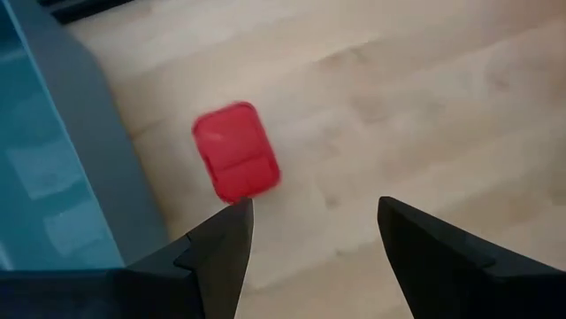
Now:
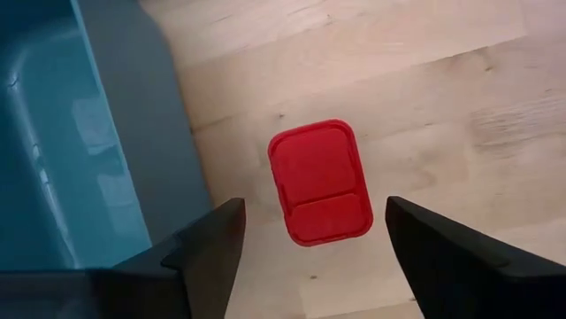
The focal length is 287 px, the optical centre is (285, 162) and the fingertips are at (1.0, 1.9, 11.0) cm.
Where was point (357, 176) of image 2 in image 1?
[263, 141]
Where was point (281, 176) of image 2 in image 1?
[205, 150]
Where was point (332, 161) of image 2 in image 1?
[243, 132]
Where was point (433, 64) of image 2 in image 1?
[320, 62]
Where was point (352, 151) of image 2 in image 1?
[256, 121]
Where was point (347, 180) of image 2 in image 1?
[256, 145]
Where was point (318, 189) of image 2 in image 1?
[235, 155]
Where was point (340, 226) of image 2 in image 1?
[256, 183]
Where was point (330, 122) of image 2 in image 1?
[239, 103]
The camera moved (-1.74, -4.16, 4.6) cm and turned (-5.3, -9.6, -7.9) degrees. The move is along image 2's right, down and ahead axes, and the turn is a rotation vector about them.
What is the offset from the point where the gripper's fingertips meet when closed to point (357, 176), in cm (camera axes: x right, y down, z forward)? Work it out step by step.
Match in image 1: (263, 141)
Lens distortion: small
Without the rotation = (263, 141) rotated by (5.3, 9.6, 7.9) degrees = (316, 114)
Shift in y = 114 - 176 = -62 px
Pixels from centre = 114 - 162 = -48 px
Depth = (focal length * move down - pixels from centre * move ahead) / shift = (287 * (-4.16) - (-48) * 4.6) / (-62) = (-1193.92 - (-220.8)) / (-62) = -973.12 / (-62) = 15.7 cm
Right of the camera = (x - centre x) * depth / focal length = (357 - 285) * 15.7 / 287 = 3.9 cm
Down from the camera = (y - centre y) * depth / focal length = (176 - 162) * 15.7 / 287 = 0.8 cm
Offset = (right, down, depth) - fingertips = (3.9, 0.8, 15.7) - (1.0, 1.9, 11.0) = (2.9, -1.1, 4.7) cm
Between the fingers? no
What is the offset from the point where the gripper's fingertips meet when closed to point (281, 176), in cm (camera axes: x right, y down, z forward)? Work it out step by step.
Match in image 1: (205, 150)
Lens distortion: small
Without the rotation = (205, 150) rotated by (5.3, 9.6, 7.9) degrees = (258, 117)
Shift in y = 117 - 176 = -59 px
Pixels from centre = 117 - 162 = -45 px
Depth = (focal length * move down - pixels from centre * move ahead) / shift = (287 * (-4.16) - (-45) * 4.6) / (-59) = (-1193.92 - (-207)) / (-59) = -986.92 / (-59) = 16.7 cm
Right of the camera = (x - centre x) * depth / focal length = (281 - 285) * 16.7 / 287 = -0.2 cm
Down from the camera = (y - centre y) * depth / focal length = (176 - 162) * 16.7 / 287 = 0.8 cm
Offset = (right, down, depth) - fingertips = (-0.2, 0.8, 16.7) - (1.0, 1.9, 11.0) = (-1.2, -1.1, 5.7) cm
Between the fingers? no
